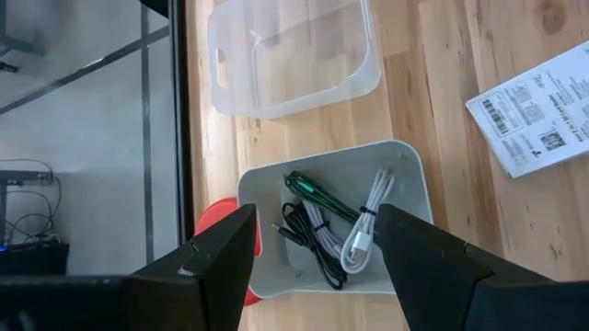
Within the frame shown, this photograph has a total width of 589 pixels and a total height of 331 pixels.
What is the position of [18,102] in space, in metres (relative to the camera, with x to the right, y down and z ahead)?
(-2.886, -0.682, 3.064)

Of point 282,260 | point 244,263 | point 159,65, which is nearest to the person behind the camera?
point 244,263

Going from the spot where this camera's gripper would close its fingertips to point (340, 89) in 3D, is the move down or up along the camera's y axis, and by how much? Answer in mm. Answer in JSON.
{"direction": "up", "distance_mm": 104}

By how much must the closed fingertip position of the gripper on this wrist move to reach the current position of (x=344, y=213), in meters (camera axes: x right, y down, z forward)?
(0.044, 0.032, 0.225)

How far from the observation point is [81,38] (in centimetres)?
251.5

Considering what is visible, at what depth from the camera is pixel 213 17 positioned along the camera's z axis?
37.3 centimetres

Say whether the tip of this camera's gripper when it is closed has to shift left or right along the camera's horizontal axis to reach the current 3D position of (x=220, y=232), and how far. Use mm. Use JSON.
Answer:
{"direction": "left", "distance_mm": 31}

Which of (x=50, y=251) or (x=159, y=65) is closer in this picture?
(x=159, y=65)

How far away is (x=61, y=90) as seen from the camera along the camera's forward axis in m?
2.643

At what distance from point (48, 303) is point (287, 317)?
399 millimetres

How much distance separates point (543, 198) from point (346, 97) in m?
0.217

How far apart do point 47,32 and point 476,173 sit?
3824 mm

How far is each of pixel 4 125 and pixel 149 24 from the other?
8.166 feet

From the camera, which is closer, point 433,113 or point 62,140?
point 433,113

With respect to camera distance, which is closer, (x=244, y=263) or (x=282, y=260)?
(x=244, y=263)

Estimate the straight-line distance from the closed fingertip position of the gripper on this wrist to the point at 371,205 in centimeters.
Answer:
21.7

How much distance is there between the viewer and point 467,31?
30.5 cm

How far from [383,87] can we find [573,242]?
22.9 centimetres

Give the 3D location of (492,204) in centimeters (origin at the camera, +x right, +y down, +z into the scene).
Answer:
(19.0, 3.5, 28.6)

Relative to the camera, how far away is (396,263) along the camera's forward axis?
3.56 inches

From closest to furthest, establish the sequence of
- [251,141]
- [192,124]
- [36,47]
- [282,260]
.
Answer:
[282,260]
[251,141]
[192,124]
[36,47]

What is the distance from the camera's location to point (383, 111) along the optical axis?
342 mm

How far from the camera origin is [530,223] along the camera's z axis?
0.891 ft

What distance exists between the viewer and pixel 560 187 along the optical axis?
263 millimetres

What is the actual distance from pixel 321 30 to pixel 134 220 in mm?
2082

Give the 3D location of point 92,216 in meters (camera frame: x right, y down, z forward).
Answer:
(-1.588, 0.377, 2.296)

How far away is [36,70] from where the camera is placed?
9.548 ft
